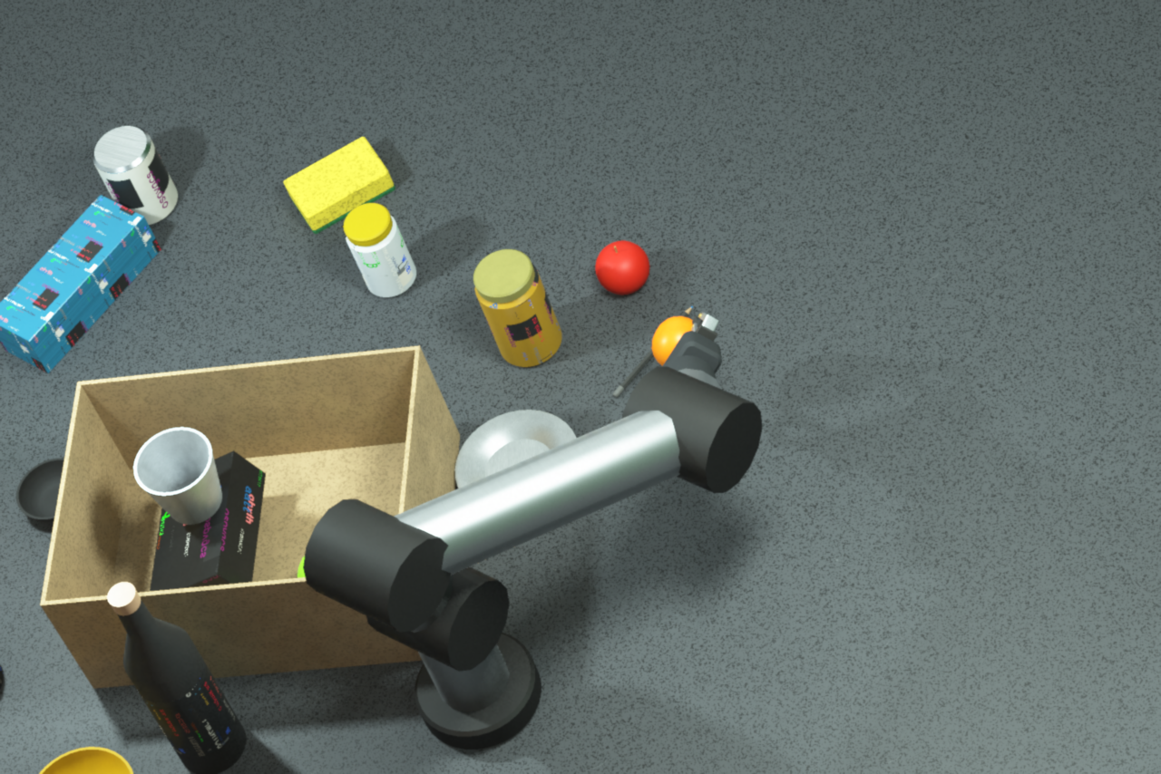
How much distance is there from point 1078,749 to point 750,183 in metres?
0.878

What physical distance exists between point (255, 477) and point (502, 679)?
0.422m

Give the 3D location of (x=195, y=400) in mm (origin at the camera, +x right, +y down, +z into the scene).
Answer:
(-433, 15, 4194)

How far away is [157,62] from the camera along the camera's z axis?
4705 millimetres

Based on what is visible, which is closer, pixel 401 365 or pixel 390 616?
pixel 390 616

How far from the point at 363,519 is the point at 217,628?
37.1cm

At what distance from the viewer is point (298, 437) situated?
4241mm

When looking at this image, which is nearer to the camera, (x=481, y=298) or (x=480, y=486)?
(x=480, y=486)

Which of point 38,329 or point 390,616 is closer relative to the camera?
point 390,616

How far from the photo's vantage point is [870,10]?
446.8 cm

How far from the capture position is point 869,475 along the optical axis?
13.322ft

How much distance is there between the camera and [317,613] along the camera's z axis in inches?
157.12

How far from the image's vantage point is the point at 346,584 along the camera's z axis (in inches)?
146.02

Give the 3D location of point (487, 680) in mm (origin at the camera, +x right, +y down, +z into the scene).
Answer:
(-98, 309, 3926)

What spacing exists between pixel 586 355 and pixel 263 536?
0.421 metres

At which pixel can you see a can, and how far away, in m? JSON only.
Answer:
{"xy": [135, 173], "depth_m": 4.463}

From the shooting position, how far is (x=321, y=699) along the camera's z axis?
4057 mm

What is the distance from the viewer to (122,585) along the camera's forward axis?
3828mm

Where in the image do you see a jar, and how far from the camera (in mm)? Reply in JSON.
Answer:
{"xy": [379, 250], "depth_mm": 4305}
